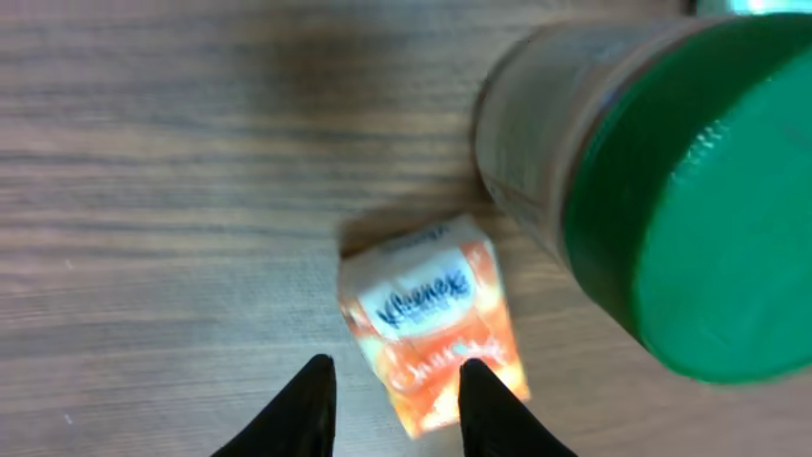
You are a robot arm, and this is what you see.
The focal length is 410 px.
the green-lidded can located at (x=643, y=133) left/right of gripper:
right
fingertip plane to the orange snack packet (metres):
0.04
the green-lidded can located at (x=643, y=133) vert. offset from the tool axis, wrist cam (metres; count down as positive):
-0.06
